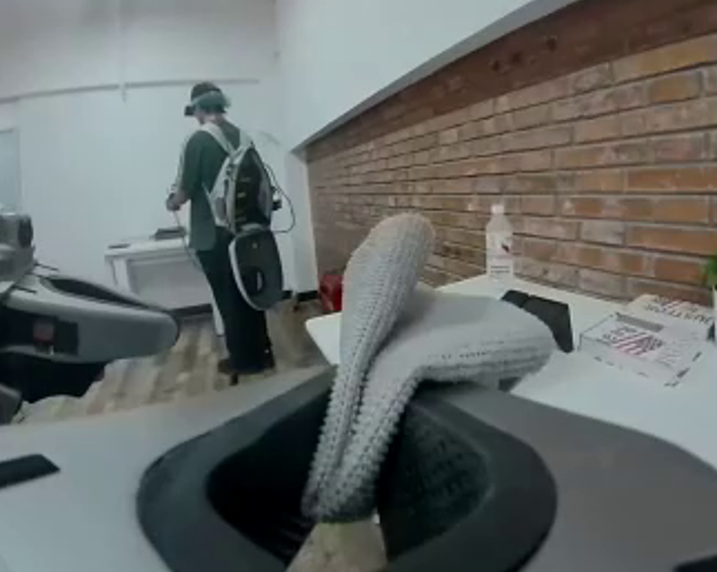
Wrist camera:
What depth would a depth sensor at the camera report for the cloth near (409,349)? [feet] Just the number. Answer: 0.3
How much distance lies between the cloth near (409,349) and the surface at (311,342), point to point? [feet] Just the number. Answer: 7.7
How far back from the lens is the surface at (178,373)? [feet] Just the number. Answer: 6.8
